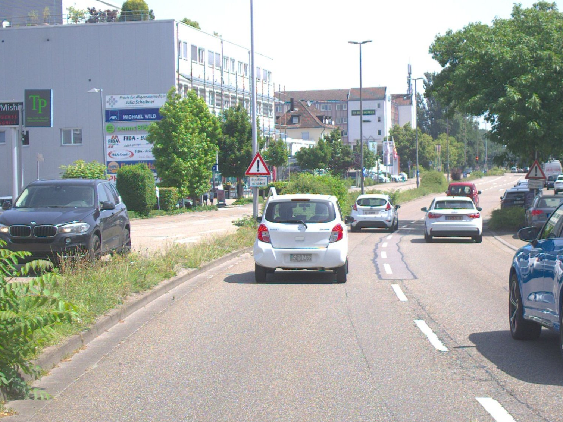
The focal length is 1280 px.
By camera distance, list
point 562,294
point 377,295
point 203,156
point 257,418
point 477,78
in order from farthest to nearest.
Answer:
point 203,156 > point 477,78 > point 377,295 > point 562,294 > point 257,418

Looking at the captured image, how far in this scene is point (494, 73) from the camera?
159 feet

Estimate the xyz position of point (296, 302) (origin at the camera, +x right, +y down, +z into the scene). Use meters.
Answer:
(0.22, 1.27, 17.95)

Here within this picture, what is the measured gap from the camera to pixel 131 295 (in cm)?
1678

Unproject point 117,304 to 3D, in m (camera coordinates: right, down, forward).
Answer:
(-1.99, 1.12, 15.49)

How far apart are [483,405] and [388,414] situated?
0.86m

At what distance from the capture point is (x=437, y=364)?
451 inches

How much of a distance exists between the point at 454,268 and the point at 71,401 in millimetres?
17241

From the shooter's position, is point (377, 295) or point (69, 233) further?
point (69, 233)

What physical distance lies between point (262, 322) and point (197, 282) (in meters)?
6.16

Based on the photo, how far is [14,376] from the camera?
30.6 ft

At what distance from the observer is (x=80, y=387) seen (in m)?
10.0

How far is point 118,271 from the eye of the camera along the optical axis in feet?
60.7

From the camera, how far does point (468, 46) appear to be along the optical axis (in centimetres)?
5536

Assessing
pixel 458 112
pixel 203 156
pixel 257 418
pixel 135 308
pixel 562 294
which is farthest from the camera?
pixel 203 156

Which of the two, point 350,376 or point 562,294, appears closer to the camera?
point 350,376

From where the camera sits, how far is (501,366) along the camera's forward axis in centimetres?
1135

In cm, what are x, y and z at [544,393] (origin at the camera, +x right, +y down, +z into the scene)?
(203, 140, 988)

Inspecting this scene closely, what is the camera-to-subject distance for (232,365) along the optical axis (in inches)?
449

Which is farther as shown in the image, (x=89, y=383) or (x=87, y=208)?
(x=87, y=208)

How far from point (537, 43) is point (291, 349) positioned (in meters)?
35.1

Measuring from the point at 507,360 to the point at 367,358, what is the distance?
4.26 feet

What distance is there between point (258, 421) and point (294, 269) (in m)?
12.9
